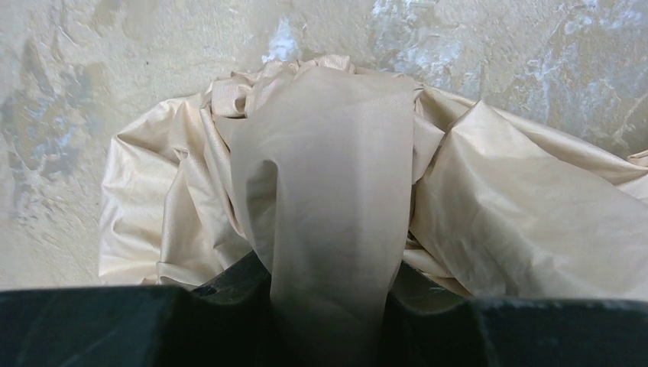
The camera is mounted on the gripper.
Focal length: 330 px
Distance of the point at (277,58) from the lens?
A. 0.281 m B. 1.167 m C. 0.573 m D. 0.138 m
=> D.
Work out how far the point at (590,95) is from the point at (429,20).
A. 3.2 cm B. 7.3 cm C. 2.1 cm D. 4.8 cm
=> B.
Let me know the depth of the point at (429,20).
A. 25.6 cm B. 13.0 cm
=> B.
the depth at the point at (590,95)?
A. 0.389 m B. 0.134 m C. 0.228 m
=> B.
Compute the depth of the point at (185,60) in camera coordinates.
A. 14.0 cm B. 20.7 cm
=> A.
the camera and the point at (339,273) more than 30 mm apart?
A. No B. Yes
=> B.
